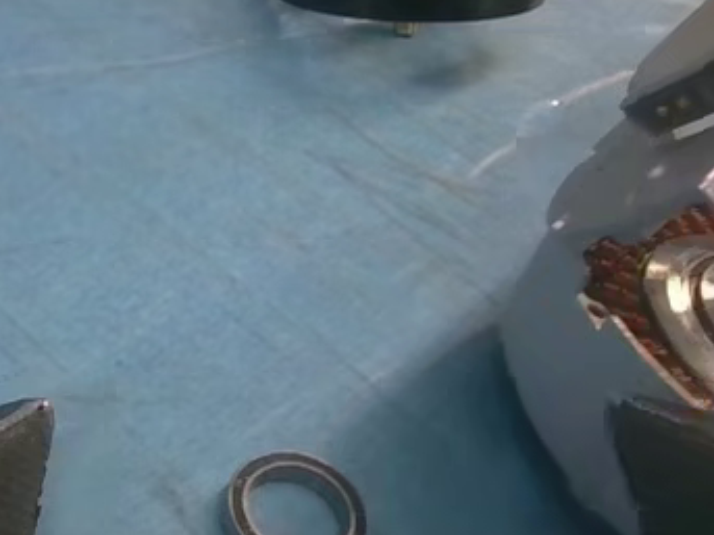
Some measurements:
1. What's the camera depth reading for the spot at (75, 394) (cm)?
12 cm.
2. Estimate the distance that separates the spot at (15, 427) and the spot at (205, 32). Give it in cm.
17 cm.
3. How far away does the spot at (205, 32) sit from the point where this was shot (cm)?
24 cm.
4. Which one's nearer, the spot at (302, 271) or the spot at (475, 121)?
The spot at (302, 271).
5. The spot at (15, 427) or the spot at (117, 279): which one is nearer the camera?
The spot at (15, 427).
